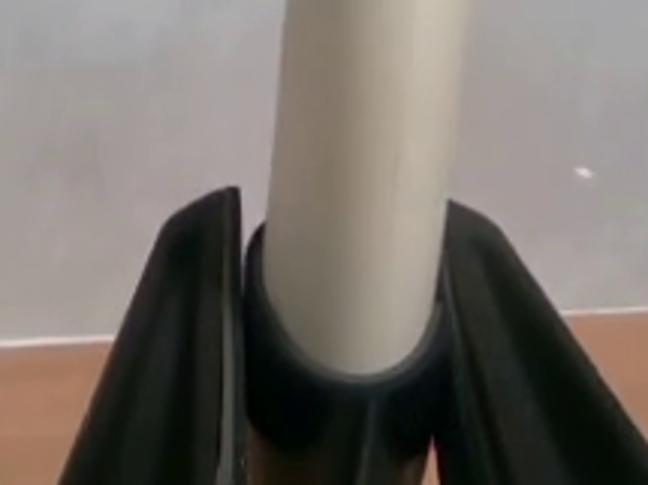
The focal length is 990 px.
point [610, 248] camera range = 65.5 centimeters
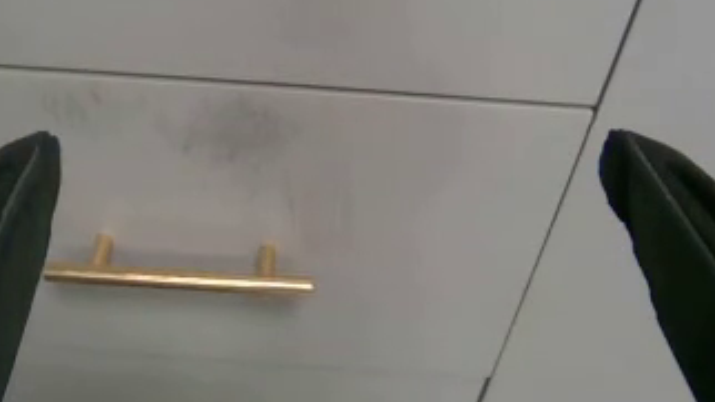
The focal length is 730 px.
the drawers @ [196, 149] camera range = 37.2 centimeters
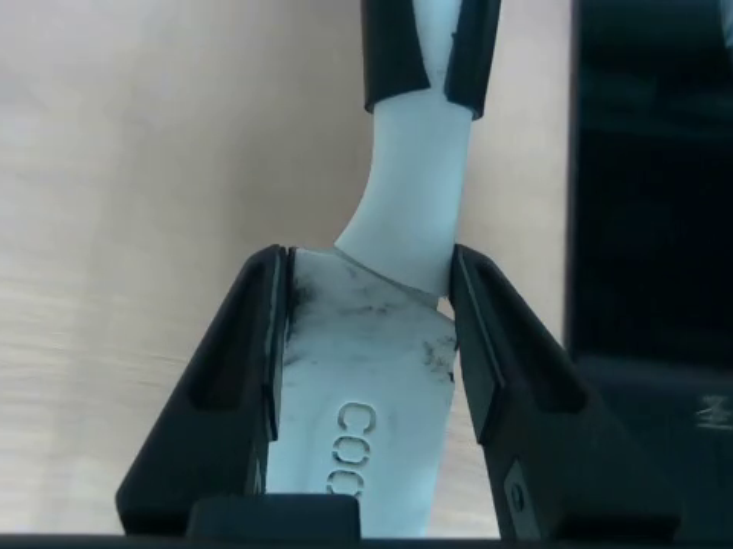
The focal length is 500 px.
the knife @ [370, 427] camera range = 13.0 centimeters
